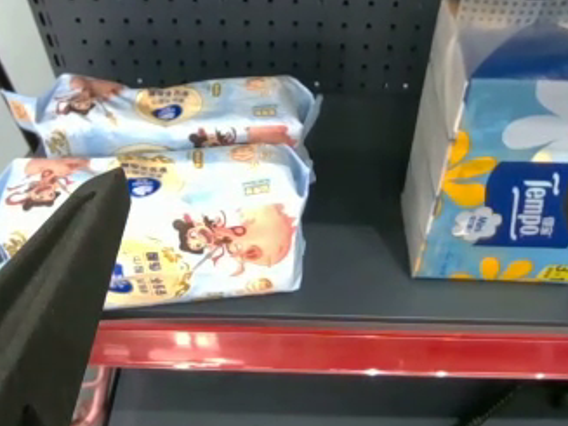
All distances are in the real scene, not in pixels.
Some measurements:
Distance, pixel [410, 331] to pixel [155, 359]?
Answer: Somewhere around 8.1 inches.
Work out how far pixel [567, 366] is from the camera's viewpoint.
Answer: Roughly 18.2 inches.
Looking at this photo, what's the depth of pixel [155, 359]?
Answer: Around 18.2 inches.
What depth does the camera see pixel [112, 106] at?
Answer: 18.1 inches from the camera.
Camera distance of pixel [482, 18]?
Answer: Approximately 13.8 inches.
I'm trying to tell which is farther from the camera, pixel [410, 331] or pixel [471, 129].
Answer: Pixel [410, 331], it's more distant.
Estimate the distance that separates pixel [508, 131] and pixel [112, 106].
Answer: Roughly 11.8 inches.
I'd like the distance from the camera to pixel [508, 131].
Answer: Roughly 13.9 inches from the viewpoint.
